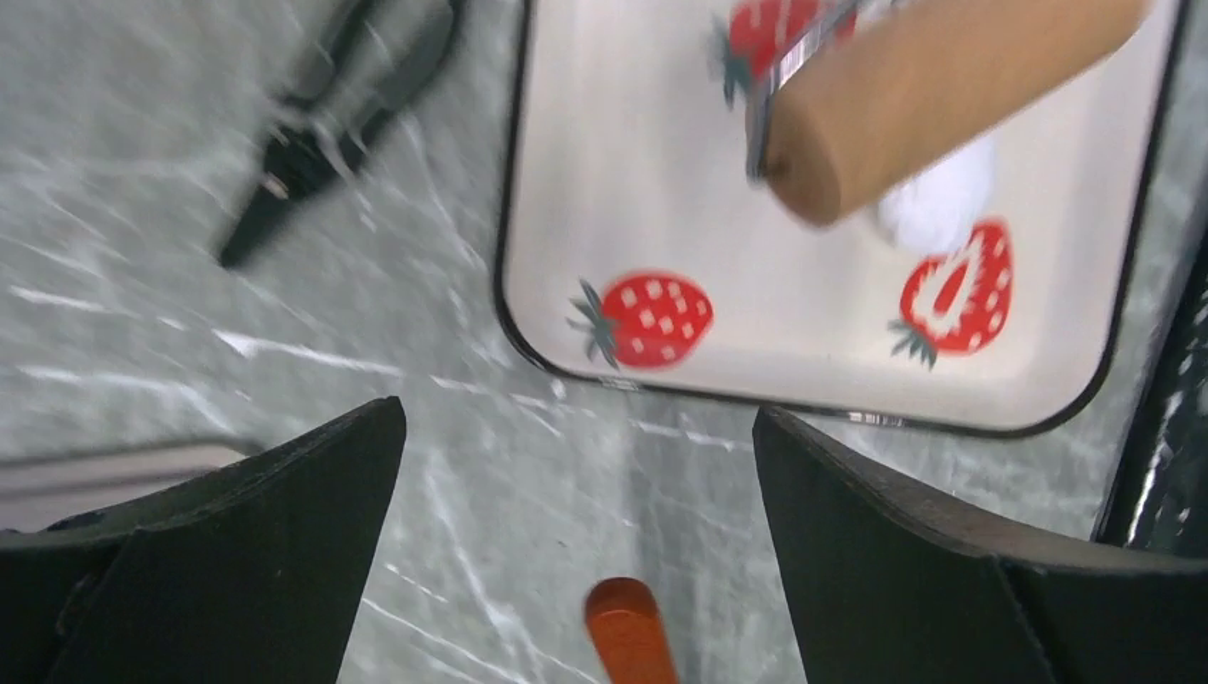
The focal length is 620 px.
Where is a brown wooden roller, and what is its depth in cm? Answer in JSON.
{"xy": [623, 619], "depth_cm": 20.0}
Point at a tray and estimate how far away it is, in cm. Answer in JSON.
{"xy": [761, 309], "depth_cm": 28.0}
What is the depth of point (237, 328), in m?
0.308
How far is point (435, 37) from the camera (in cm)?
27.5
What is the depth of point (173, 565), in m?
0.071
